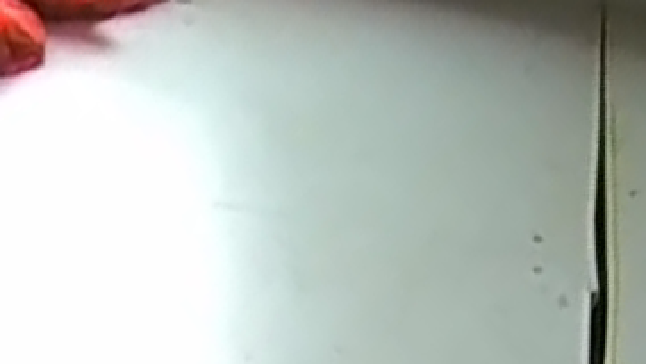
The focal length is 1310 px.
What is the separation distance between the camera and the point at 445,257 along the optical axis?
864 millimetres

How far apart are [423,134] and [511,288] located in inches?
8.51

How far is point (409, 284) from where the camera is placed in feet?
2.72

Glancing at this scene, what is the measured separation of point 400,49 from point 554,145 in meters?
0.21

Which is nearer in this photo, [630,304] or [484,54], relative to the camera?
[630,304]

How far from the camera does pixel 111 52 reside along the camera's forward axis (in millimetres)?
1164

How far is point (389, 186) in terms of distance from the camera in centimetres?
93.6

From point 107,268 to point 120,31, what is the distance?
0.44 metres

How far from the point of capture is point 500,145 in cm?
101.3

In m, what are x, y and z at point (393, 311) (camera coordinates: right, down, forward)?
(0.043, 0.078, 0.797)

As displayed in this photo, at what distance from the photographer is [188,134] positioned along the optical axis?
1.02 meters

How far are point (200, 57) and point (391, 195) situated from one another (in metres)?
0.31

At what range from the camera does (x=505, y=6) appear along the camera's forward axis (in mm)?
1307

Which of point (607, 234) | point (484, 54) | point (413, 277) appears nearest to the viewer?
point (413, 277)

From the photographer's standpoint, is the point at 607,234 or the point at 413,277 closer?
the point at 413,277

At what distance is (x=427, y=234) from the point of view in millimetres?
882

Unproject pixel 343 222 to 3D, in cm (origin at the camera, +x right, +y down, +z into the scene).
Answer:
(1.4, 2.7, 89.2)

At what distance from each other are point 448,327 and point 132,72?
1.486 ft

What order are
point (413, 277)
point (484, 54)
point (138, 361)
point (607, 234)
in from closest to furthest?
1. point (138, 361)
2. point (413, 277)
3. point (607, 234)
4. point (484, 54)

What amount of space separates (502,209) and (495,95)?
0.18 meters

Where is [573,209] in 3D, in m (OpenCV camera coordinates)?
(0.176, 0.019, 0.920)

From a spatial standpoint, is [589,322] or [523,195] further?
[523,195]

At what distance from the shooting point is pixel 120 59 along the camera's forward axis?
3.770ft
